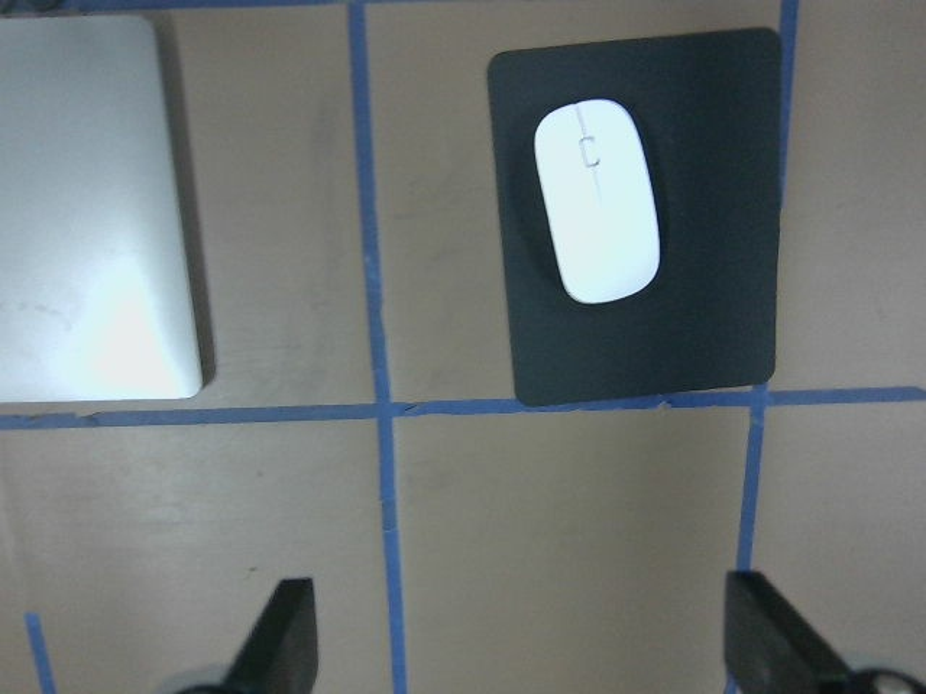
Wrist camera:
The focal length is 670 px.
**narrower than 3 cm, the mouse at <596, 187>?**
no

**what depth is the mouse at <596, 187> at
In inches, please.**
14.3 in

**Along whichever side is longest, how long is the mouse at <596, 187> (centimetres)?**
11.1 cm

